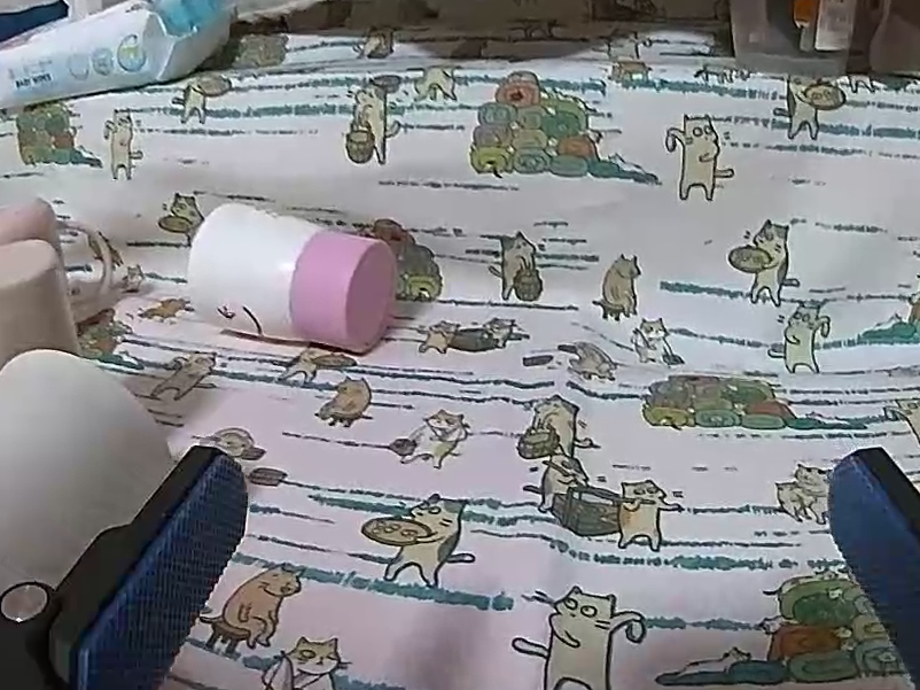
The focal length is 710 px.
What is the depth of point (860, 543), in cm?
9.3
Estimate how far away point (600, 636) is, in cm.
20.2
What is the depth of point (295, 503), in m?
0.263
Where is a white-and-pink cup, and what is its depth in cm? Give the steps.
Pixel: (294, 292)
Edges: (277, 340), (307, 221)
Apparent size = sqrt((307 - 277)^2 + (340 - 221)^2) = 123 px
Actual size: about 7.0 cm
Distance = focal length * actual size / apparent size = 710 * 7.0 / 123 = 40.4 cm
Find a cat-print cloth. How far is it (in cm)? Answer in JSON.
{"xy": [655, 278], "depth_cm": 45.0}
